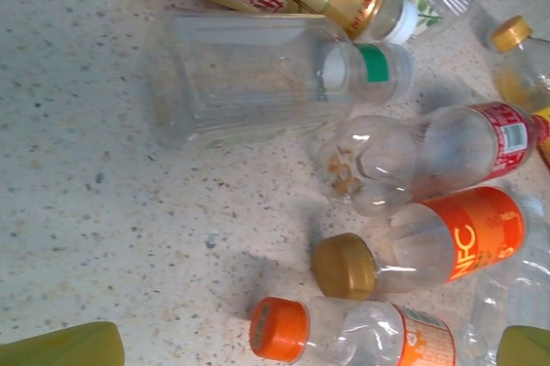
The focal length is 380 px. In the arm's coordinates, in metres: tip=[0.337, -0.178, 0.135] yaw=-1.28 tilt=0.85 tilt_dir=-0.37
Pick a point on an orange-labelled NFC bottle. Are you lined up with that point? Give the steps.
Orange-labelled NFC bottle: pixel (450, 244)
Going straight down, the gripper lands at: (172, 304)
Gap right in the image ≈ 0.147 m
Gap up in the image ≈ 0.033 m
Image right, in the arm's axes = (cos(yaw), sin(yaw)) = (cos(-1.28), sin(-1.28)) = (0.287, -0.958)
Image up, in the arm's axes = (-sin(yaw), cos(yaw)) = (0.958, 0.287)
Move = gap right * image right + gap up * image up = 0.147 * (0.287, -0.958) + 0.033 * (0.958, 0.287) = (0.074, -0.131) m
Target = tip + move = (0.337, -0.178) + (0.074, -0.131) = (0.411, -0.309) m
Distance to move = sqrt(0.074^2 + (-0.131)^2) = 0.150 m
Lined up (within 0.02 m)? 0.150 >= 0.02, so no
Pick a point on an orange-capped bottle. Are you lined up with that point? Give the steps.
Orange-capped bottle: pixel (372, 351)
Going straight down, the gripper lands at: (172, 304)
Gap right in the image ≈ 0.087 m
Gap up in the image ≈ -0.024 m
Image right, in the arm's axes = (cos(yaw), sin(yaw)) = (cos(-1.28), sin(-1.28)) = (0.287, -0.958)
Image up, in the arm's axes = (-sin(yaw), cos(yaw)) = (0.958, 0.287)
Move = gap right * image right + gap up * image up = 0.087 * (0.287, -0.958) + (-0.024) * (0.958, 0.287) = (0.002, -0.090) m
Target = tip + move = (0.337, -0.178) + (0.002, -0.090) = (0.339, -0.268) m
Distance to move = sqrt(0.002^2 + (-0.090)^2) = 0.090 m
Lined up (within 0.02 m)? 0.090 >= 0.02, so no
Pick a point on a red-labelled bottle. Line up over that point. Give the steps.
Red-labelled bottle: pixel (450, 147)
Going straight down, the gripper lands at: (172, 304)
Gap right in the image ≈ 0.161 m
Gap up in the image ≈ 0.099 m
Image right, in the arm's axes = (cos(yaw), sin(yaw)) = (cos(-1.28), sin(-1.28)) = (0.287, -0.958)
Image up, in the arm's axes = (-sin(yaw), cos(yaw)) = (0.958, 0.287)
Move = gap right * image right + gap up * image up = 0.161 * (0.287, -0.958) + 0.099 * (0.958, 0.287) = (0.141, -0.126) m
Target = tip + move = (0.337, -0.178) + (0.141, -0.126) = (0.478, -0.304) m
Distance to move = sqrt(0.141^2 + (-0.126)^2) = 0.189 m
Already lined up (within 0.02 m)? 0.189 >= 0.02, so no
